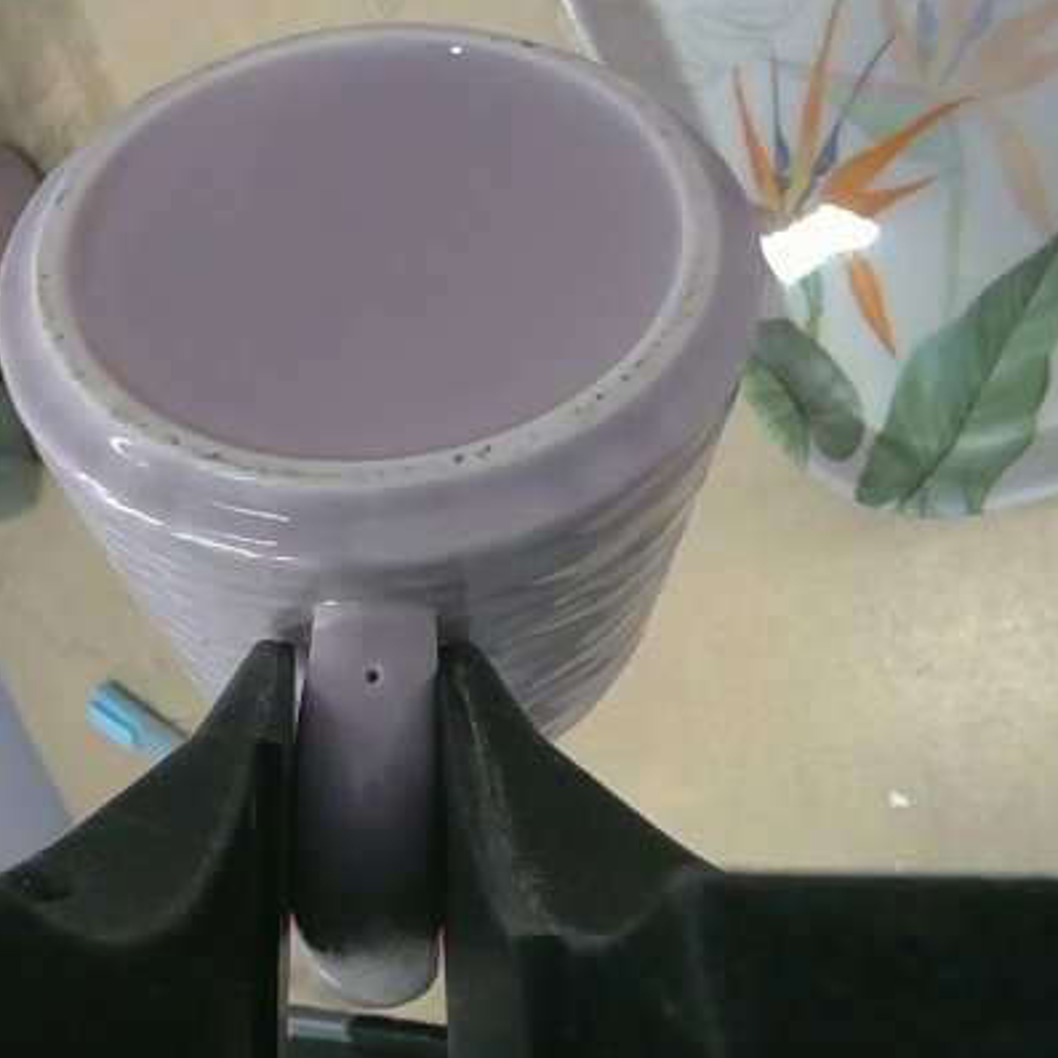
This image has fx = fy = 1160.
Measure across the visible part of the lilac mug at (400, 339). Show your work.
Physical size ≈ 11.1 cm
Edge pixels: (245, 53), (596, 700)
Size in pixels = √((596 - 245)² + (700 - 53)²) = 736 px
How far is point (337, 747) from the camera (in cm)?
12.2
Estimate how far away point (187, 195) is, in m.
0.162
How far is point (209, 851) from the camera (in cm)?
8.2
